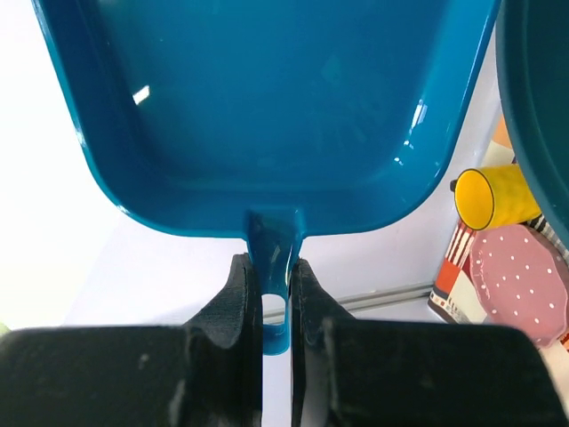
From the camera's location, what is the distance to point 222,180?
0.133 meters

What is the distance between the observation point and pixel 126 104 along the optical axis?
0.114 meters

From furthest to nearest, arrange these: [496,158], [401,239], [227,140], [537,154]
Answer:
[401,239]
[496,158]
[537,154]
[227,140]

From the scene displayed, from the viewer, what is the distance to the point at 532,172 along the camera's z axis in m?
0.151

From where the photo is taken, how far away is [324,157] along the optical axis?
13.1 cm

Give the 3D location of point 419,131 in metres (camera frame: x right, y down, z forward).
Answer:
(0.046, -0.029, 0.121)

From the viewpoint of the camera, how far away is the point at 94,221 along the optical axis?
0.566m

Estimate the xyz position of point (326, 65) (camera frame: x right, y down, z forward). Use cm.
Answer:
(1.4, -4.9, 11.4)

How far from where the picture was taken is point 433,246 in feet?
2.454

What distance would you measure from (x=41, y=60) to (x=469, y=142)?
0.622 metres

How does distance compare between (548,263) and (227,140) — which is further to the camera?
(548,263)

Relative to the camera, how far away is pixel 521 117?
0.157 m

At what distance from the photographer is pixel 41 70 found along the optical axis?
410 mm

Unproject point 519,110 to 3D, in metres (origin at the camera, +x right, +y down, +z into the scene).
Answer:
(0.107, -0.048, 0.157)

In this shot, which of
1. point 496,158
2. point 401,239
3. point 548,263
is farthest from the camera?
point 401,239

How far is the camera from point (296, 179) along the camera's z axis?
0.134 meters

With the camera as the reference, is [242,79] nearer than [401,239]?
Yes

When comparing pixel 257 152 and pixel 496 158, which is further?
pixel 496 158

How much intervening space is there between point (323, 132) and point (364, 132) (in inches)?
0.60

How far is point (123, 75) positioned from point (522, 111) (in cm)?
16.6

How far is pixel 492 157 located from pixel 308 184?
53.8cm

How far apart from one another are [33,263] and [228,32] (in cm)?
67.5

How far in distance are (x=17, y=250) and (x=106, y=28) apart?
63.7 cm
